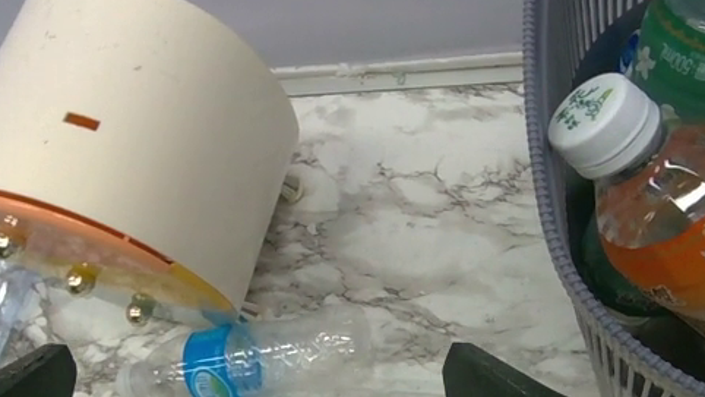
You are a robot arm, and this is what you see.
Q: Please indicate whether the robot's gripper is to the left or right of the white cap at pixel (609,120) in the image.
A: Left.
Q: As seen in the picture, which way should the gripper move horizontally to close the gap between itself and the bottle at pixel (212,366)?
A: Left.
Q: Determine whether a 0.03 m forward translation of the gripper leaves the fingertips short of the point level with the white cap at pixel (609,120). True or false?
A: True.
Q: Is the gripper's fingertip position short of the bottle after moving 0.3 m forward? True or false?
A: False.
